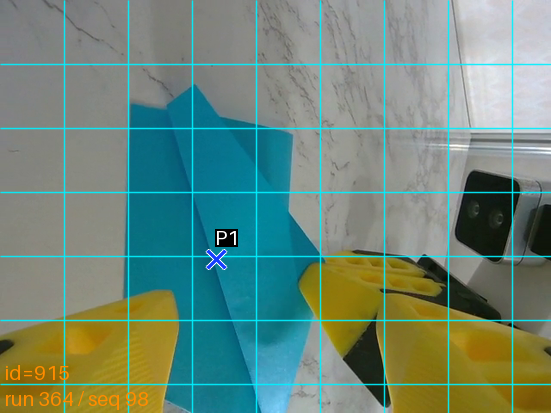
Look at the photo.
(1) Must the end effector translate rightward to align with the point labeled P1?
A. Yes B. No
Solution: B
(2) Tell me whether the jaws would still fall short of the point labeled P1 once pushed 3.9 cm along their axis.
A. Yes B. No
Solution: A
